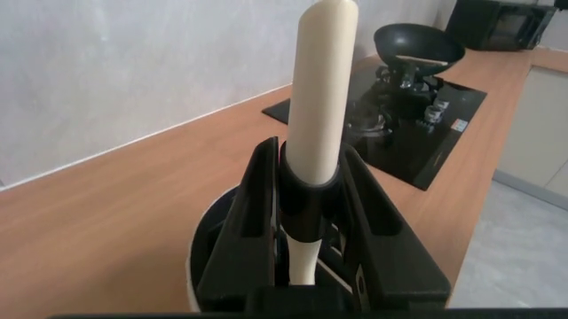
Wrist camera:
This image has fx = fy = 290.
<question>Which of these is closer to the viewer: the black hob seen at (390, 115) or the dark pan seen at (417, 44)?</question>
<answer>I'd say the black hob.</answer>
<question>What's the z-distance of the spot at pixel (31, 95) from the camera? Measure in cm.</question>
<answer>It's roughly 40.5 cm from the lens.</answer>
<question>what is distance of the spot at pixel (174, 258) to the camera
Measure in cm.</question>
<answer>Estimated at 36.5 cm.</answer>
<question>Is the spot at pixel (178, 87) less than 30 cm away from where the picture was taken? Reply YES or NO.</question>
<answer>NO</answer>
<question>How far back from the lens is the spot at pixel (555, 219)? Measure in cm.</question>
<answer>Around 149.1 cm.</answer>
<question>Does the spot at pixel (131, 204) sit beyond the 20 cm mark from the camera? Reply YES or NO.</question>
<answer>YES</answer>
